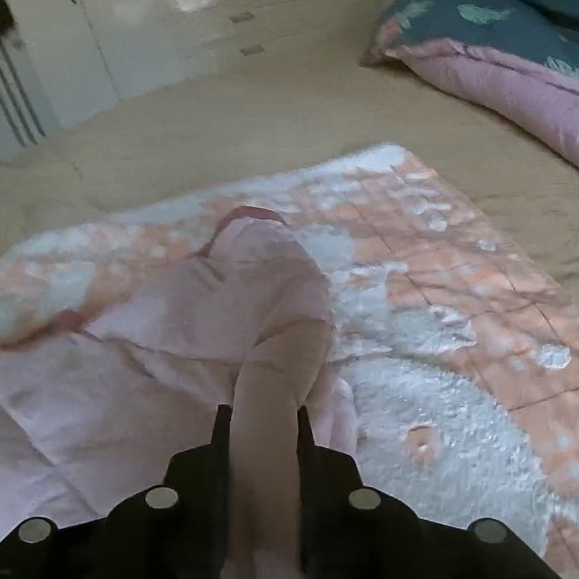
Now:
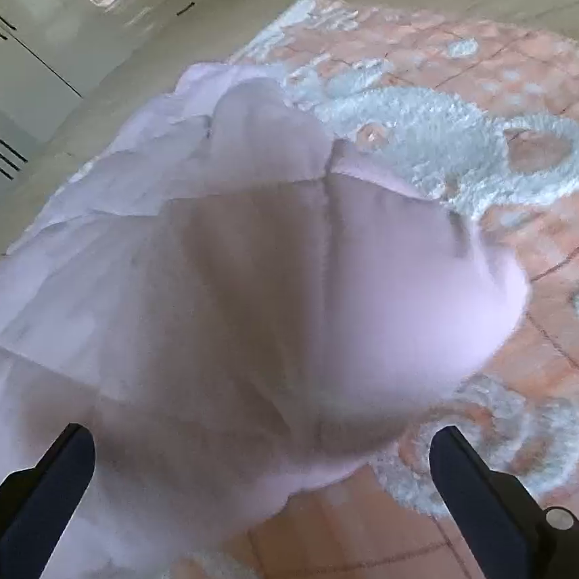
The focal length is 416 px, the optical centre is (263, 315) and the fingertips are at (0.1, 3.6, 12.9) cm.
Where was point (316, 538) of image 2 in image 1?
out of view
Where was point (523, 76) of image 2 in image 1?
out of view
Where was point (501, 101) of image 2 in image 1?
[565, 466]
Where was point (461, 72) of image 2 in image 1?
[542, 399]
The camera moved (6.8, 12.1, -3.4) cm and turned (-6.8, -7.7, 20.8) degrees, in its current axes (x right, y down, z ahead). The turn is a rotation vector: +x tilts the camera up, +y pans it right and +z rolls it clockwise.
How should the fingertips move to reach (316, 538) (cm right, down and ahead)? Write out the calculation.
In image 1: out of view, so can't triangulate
Depth by eye: about 14.2 cm
Right of the camera: about 2.0 cm
Down from the camera: about 8.6 cm
From the fingertips = (right, down, depth) - fingertips = (2.0, 8.6, 14.2) - (0.1, 3.6, 12.9) = (1.9, 5.0, 1.3) cm
Would closing now pinch that exact spot? no
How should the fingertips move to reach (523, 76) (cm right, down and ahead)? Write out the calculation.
In image 1: out of view, so can't triangulate
Depth by eye: about 18.6 cm
Right of the camera: about 15.9 cm
Down from the camera: about -14.7 cm
From the fingertips = (right, down, depth) - fingertips = (15.9, -14.7, 18.6) - (0.1, 3.6, 12.9) = (15.8, -18.3, 5.7) cm
Would closing now pinch that exact spot? no
